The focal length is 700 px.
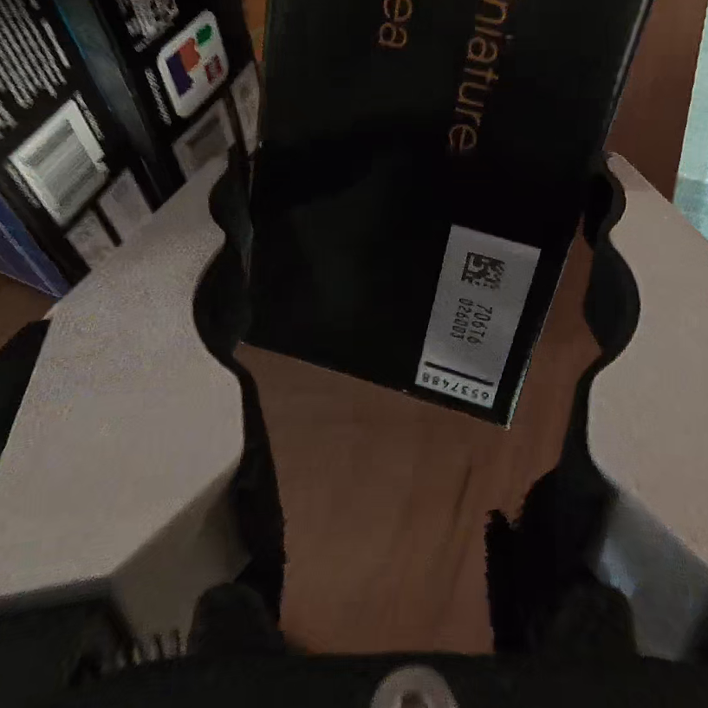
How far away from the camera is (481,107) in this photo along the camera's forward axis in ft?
0.340

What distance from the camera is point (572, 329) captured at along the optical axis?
0.244 metres

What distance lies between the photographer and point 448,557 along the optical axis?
219 mm

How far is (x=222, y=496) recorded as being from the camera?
0.074 meters

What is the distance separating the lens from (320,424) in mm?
241

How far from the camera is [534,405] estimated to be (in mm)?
235

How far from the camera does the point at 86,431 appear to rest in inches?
3.17

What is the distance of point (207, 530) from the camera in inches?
2.90

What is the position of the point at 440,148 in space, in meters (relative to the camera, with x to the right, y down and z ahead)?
(0.015, -0.034, 0.110)

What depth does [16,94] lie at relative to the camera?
18.8 centimetres

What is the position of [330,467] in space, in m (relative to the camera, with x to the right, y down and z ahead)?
(-0.005, 0.033, 0.234)
